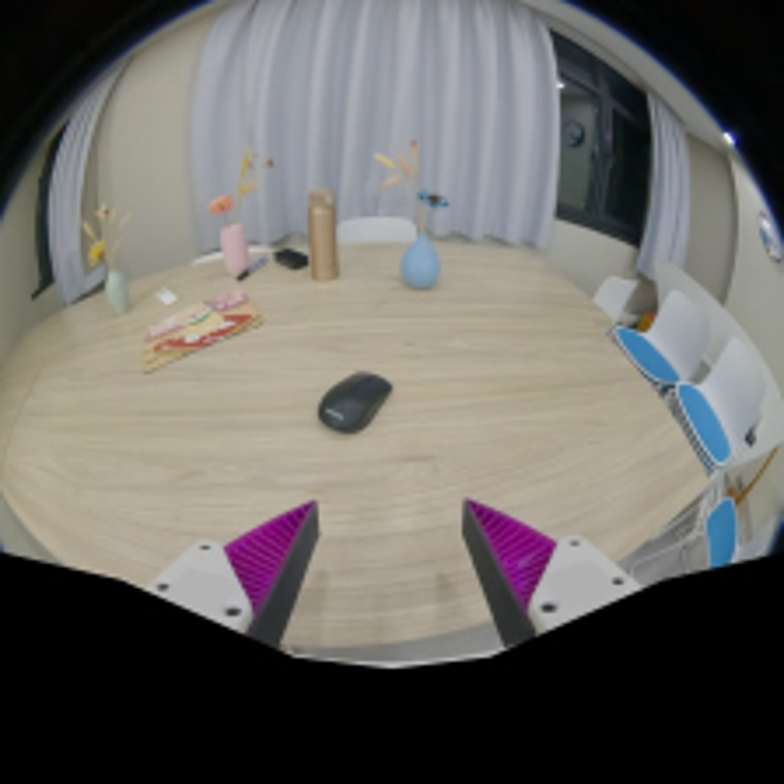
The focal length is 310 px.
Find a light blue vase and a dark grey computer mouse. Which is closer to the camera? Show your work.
Light blue vase: pixel (421, 257), depth ~ 59.5 cm
Dark grey computer mouse: pixel (355, 400), depth ~ 35.5 cm
Comparison: 35.5 < 59.5
Answer: dark grey computer mouse
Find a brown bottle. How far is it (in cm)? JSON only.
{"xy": [323, 236], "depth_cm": 59.9}
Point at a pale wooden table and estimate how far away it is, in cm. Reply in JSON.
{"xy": [211, 456], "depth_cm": 31.2}
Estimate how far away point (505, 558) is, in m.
0.096
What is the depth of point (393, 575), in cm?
23.8
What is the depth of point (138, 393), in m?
0.373
